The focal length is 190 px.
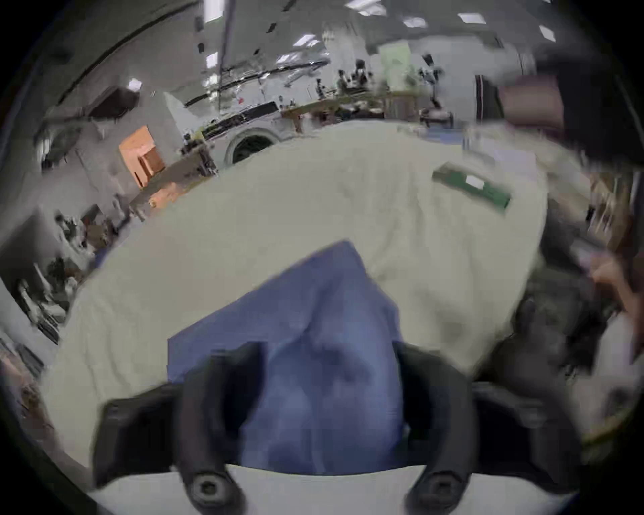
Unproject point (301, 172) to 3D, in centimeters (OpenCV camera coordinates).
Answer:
(-5.3, -22.1, 45.6)

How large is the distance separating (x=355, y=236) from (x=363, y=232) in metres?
0.013

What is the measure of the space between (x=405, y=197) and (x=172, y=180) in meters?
1.604

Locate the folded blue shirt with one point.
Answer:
(313, 348)

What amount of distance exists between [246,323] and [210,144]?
1386mm

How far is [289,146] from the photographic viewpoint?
2.441 ft

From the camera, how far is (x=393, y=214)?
26.6 centimetres

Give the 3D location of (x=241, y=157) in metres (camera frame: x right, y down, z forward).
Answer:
(-0.599, -0.746, 1.213)

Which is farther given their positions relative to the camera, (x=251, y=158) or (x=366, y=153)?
(x=251, y=158)

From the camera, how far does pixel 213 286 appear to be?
0.238m

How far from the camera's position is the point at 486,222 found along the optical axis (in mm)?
218

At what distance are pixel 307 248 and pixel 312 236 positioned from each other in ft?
0.078

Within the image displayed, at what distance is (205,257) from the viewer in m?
0.292

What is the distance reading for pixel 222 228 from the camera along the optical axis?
1.136ft

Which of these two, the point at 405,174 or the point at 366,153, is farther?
the point at 366,153

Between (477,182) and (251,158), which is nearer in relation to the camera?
(477,182)

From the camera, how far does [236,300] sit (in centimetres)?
20.9

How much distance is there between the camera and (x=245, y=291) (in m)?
0.222
